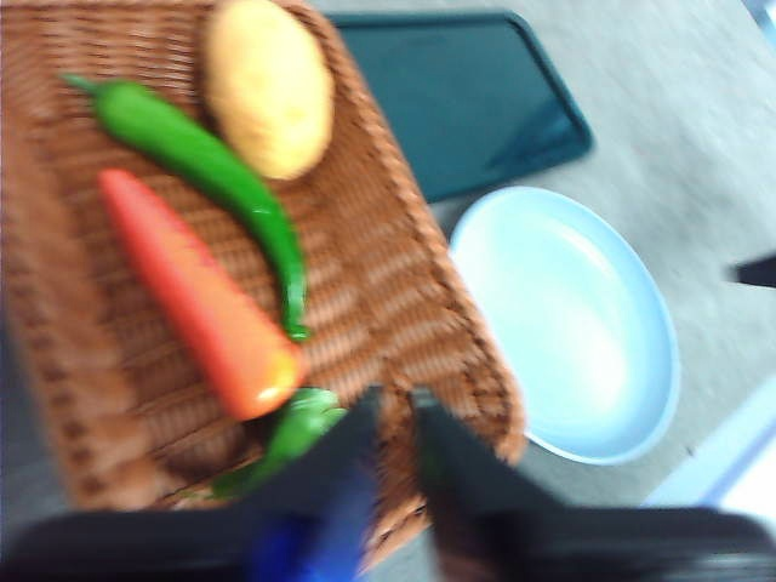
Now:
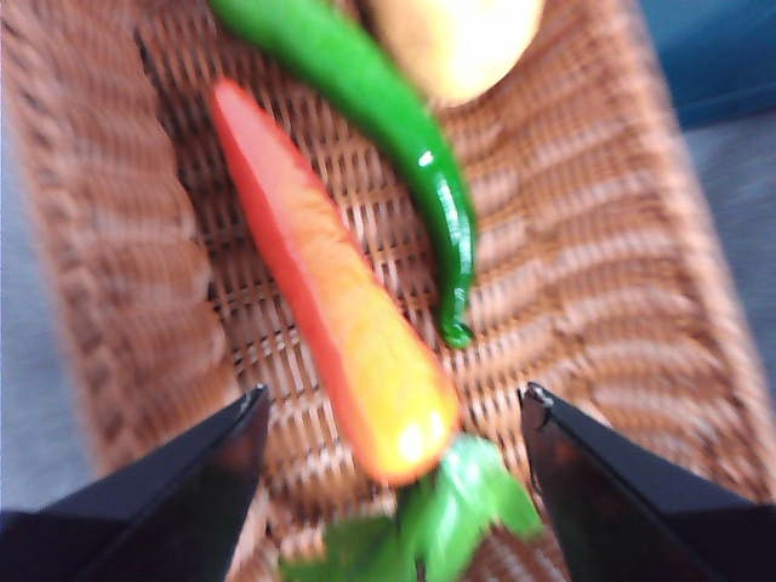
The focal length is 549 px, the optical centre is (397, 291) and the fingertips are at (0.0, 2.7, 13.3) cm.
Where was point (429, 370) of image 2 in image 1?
[282, 340]
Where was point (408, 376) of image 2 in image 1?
[266, 346]
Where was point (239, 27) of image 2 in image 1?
[119, 134]
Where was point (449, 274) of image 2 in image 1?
[289, 291]
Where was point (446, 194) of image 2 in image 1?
[281, 235]
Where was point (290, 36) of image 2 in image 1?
[158, 138]
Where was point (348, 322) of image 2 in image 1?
[220, 315]
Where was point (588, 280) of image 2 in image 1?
[384, 290]
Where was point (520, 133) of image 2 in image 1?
[328, 201]
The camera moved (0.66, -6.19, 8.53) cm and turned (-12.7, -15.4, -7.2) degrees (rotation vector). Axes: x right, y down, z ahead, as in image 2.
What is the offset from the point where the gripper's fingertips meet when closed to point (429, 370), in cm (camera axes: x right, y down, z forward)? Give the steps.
Same point in image 1: (282, 340)
Lens distortion: small
Without the rotation = (282, 340) rotated by (12.7, 15.4, 7.2) degrees = (434, 212)
Disparity in y = 212 - 370 = -158 px
Pixels from centre = 212 - 291 = -79 px
Depth = (focal length * move down - pixels from centre * move ahead) / disparity = (549 * (-6.19) - (-79) * 8.53) / (-158) = (-3398.31 - (-673.87)) / (-158) = -2724.44 / (-158) = 17.2 cm
Right of the camera = (x - centre x) * depth / focal length = (429 - 397) * 17.2 / 549 = 1.0 cm
Down from the camera = (y - centre y) * depth / focal length = (370 - 291) * 17.2 / 549 = 2.5 cm
From the fingertips = (right, down, depth) - fingertips = (1.0, 2.5, 17.2) - (0.0, 2.7, 13.3) = (1.0, -0.2, 3.9) cm
Is that point where the fingertips would close? no
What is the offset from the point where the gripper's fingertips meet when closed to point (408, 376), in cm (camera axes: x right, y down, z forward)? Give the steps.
Same point in image 1: (266, 346)
Lens distortion: small
Without the rotation = (266, 346) rotated by (12.7, 15.4, 7.2) degrees = (418, 216)
Disparity in y = 216 - 376 = -160 px
Pixels from centre = 216 - 291 = -75 px
Depth = (focal length * move down - pixels from centre * move ahead) / disparity = (549 * (-6.19) - (-75) * 8.53) / (-160) = (-3398.31 - (-639.75)) / (-160) = -2758.56 / (-160) = 17.2 cm
Right of the camera = (x - centre x) * depth / focal length = (408 - 397) * 17.2 / 549 = 0.3 cm
Down from the camera = (y - centre y) * depth / focal length = (376 - 291) * 17.2 / 549 = 2.7 cm
From the fingertips = (right, down, depth) - fingertips = (0.3, 2.7, 17.2) - (0.0, 2.7, 13.3) = (0.3, 0.0, 3.9) cm
Is that point where the fingertips would close? no
